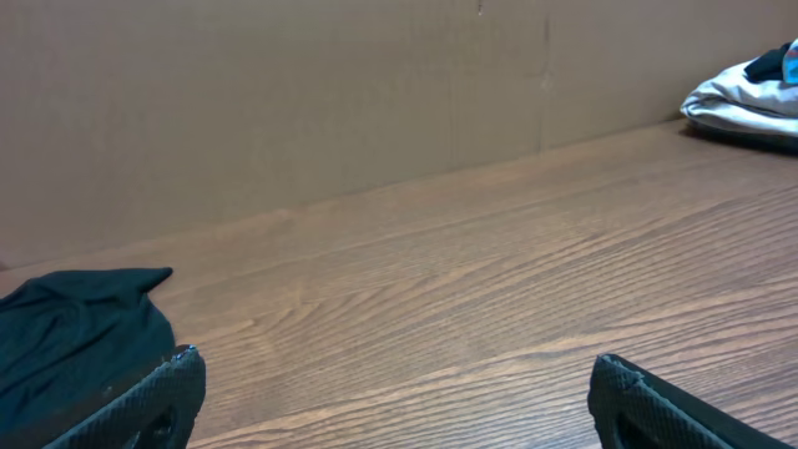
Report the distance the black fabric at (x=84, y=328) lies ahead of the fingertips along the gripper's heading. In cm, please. The fingertips would draw level with the black fabric at (x=84, y=328) after a forward move of 24.4 cm.
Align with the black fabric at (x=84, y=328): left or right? To bring the tool in line with the black fabric at (x=84, y=328), nudge it left.
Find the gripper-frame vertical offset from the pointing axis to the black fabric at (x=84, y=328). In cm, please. For the arm to point straight at the black fabric at (x=84, y=328), its up/down shift in the end effector's frame is 19.8 cm down.
